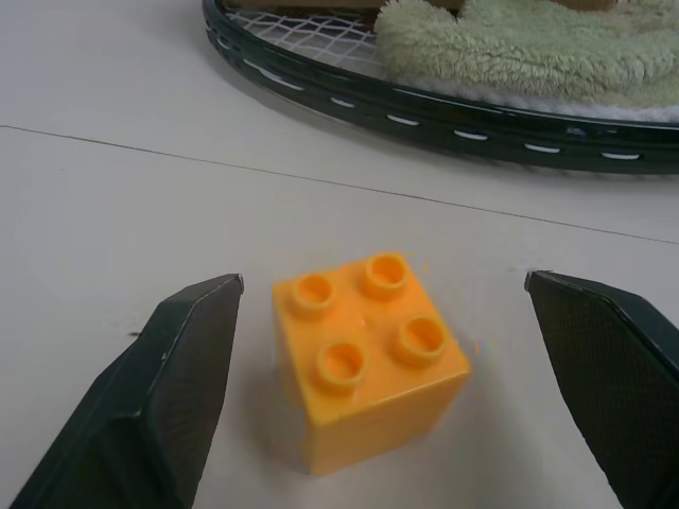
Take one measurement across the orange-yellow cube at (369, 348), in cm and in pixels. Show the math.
Real size ≈ 4.4 cm
Opposite edges: (346, 265), (396, 445)
Apparent size = √((396 − 346)² + (445 − 265)²) = 187 px
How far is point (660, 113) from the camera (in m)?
0.178
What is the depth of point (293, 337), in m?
0.086
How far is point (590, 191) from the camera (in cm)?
17.4
